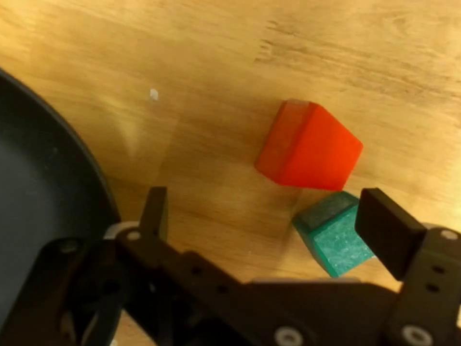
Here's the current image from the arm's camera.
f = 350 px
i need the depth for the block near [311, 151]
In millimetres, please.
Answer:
158 mm
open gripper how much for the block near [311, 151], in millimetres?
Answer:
46 mm
